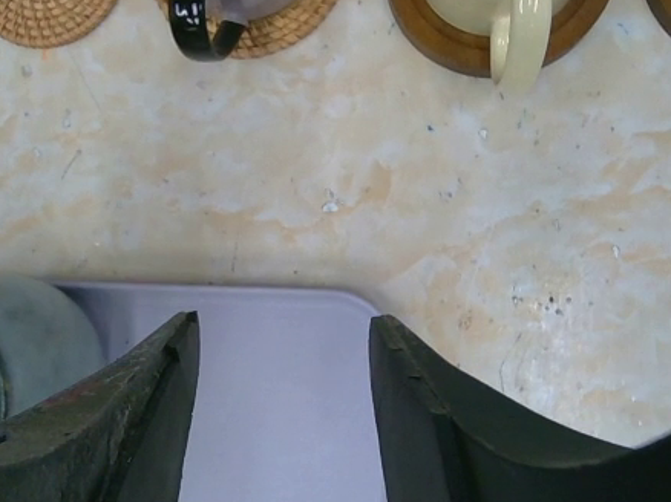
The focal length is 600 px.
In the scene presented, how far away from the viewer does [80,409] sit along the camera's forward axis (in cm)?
8.7

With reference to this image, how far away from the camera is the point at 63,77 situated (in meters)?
0.32

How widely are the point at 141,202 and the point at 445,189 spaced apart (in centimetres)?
15.8

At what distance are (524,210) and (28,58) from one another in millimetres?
280

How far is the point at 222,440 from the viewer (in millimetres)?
304

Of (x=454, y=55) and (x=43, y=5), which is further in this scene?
(x=43, y=5)

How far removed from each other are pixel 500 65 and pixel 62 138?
23.0 cm

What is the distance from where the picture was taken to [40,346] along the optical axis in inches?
10.04

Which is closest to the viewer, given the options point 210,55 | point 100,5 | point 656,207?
point 210,55

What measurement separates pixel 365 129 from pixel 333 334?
0.10 m

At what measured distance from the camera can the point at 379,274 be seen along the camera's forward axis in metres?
0.30

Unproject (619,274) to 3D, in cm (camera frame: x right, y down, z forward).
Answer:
(13.4, 1.1, 29.1)

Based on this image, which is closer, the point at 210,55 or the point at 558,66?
the point at 210,55

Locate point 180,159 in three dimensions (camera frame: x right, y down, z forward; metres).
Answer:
(-0.083, -0.048, 0.314)

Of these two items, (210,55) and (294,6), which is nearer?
(210,55)

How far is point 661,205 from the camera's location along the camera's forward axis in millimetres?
291

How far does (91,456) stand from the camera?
70mm

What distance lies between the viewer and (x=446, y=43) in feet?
0.96

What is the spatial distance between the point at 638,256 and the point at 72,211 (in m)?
0.29

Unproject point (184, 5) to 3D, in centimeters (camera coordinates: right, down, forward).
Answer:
(-5.9, -9.7, 23.2)

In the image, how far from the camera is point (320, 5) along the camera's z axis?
30.6 centimetres

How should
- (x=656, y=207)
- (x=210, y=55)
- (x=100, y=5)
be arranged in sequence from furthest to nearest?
(x=100, y=5) → (x=656, y=207) → (x=210, y=55)

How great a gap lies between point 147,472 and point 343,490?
0.22 m
